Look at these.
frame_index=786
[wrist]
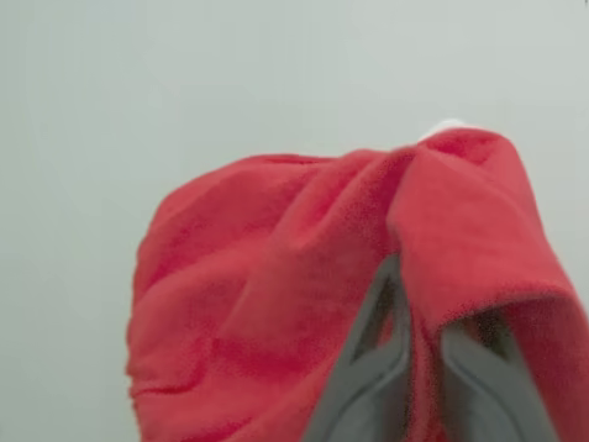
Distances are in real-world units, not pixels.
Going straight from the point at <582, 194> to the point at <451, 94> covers eight inches.
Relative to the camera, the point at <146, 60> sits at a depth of nineteen inches.
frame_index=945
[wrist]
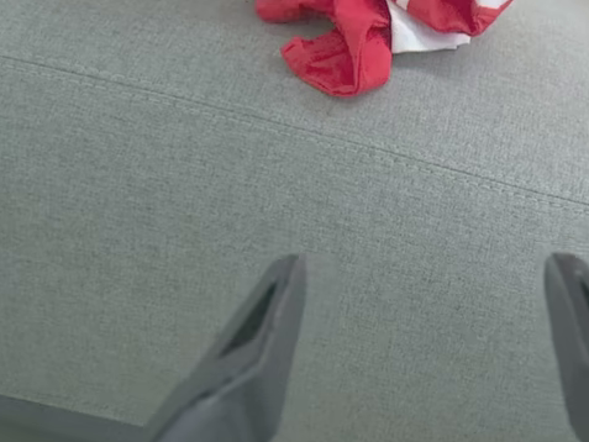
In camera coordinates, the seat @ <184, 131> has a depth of thirteen inches.
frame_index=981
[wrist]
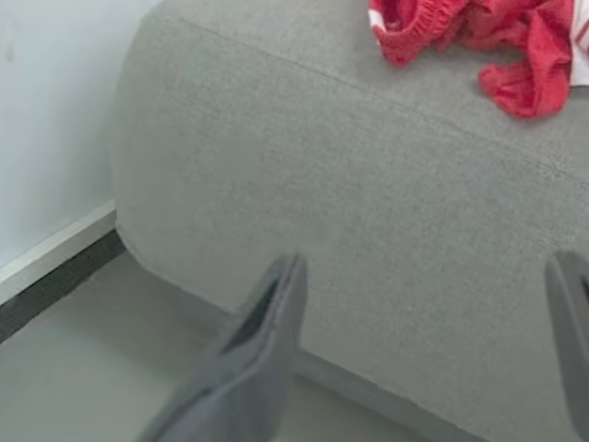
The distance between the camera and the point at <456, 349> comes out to sixteen inches.
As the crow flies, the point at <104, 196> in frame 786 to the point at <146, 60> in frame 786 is five inches.
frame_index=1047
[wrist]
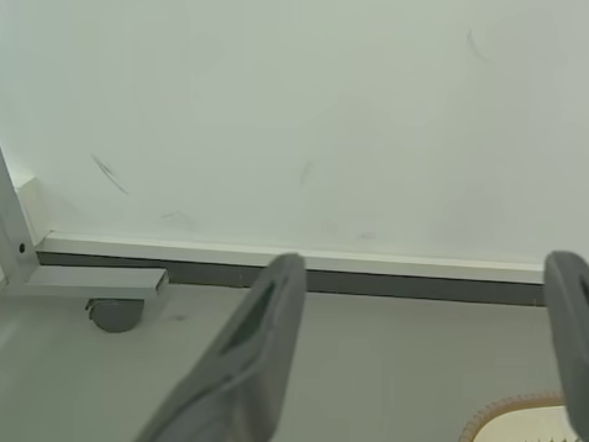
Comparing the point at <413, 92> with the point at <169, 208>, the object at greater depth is the point at <169, 208>.
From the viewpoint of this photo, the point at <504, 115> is twenty-six inches away.
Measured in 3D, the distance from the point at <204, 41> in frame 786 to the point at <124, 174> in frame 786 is five inches.
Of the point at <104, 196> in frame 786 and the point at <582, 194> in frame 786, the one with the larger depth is the point at <582, 194> in frame 786.
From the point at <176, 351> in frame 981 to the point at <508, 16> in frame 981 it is sixteen inches.
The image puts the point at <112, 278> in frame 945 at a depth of fourteen inches.
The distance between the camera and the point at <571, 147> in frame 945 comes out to twelve inches.
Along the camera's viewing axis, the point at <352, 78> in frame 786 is twenty-one inches out.
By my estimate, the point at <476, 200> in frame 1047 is twenty-eight inches from the camera.
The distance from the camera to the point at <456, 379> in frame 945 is thirteen inches.
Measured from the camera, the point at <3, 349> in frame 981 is twenty-two inches away.
